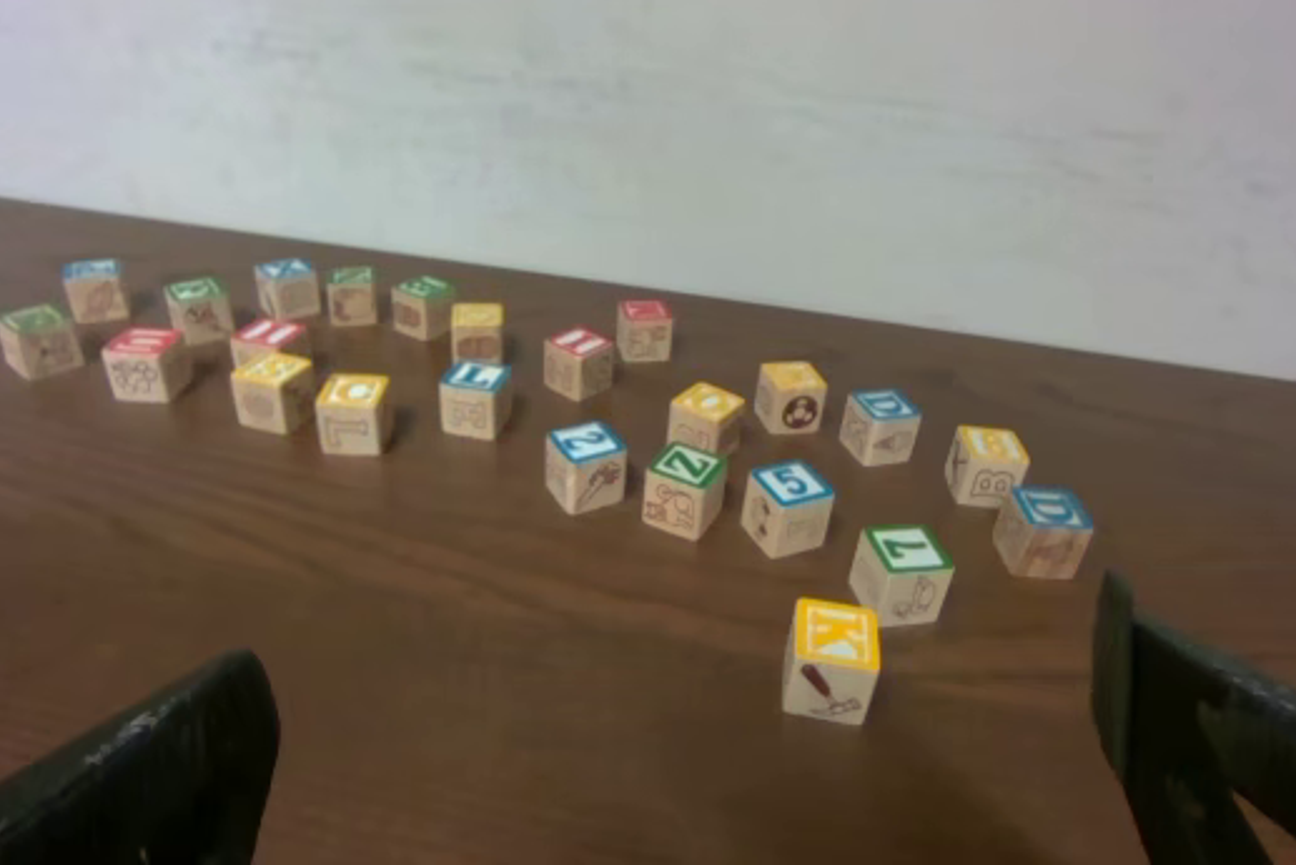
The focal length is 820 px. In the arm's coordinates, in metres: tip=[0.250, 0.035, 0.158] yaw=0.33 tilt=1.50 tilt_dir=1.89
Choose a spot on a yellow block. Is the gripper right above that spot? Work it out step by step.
Yellow block: at (836, 628)
Where the gripper would land: below the picture
Offset right in the picture: about 0.075 m
Offset up in the picture: about 0.156 m
Picture right, in the arm's axes = (cos(yaw), sin(yaw)) = (cos(0.33), sin(0.33)) = (0.946, 0.324)
Picture up, in the arm's axes = (-sin(yaw), cos(yaw)) = (-0.324, 0.946)
Move = offset right * picture right + offset up * picture up = 0.075 * (0.946, 0.324) + 0.156 * (-0.324, 0.946) = (0.020, 0.172) m
Target = tip + move = (0.250, 0.035) + (0.020, 0.172) = (0.270, 0.207) m
Length of the move = sqrt(0.020^2 + 0.172^2) = 0.173 m
Lined up (within 0.02 m)? 0.173 >= 0.02, so no
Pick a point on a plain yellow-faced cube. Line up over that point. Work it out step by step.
Plain yellow-faced cube: at (274, 384)
Where the gripper would land: below the picture
Offset right in the picture: about -0.188 m
Offset up in the picture: about 0.298 m
Picture right, in the arm's axes = (cos(yaw), sin(yaw)) = (cos(0.33), sin(0.33)) = (0.946, 0.324)
Picture up, in the arm's axes = (-sin(yaw), cos(yaw)) = (-0.324, 0.946)
Move = offset right * picture right + offset up * picture up = -0.188 * (0.946, 0.324) + 0.298 * (-0.324, 0.946) = (-0.274, 0.221) m
Target = tip + move = (0.250, 0.035) + (-0.274, 0.221) = (-0.024, 0.256) m
Length of the move = sqrt((-0.274)^2 + 0.221^2) = 0.352 m
Already lined up (within 0.02 m)? 0.352 >= 0.02, so no
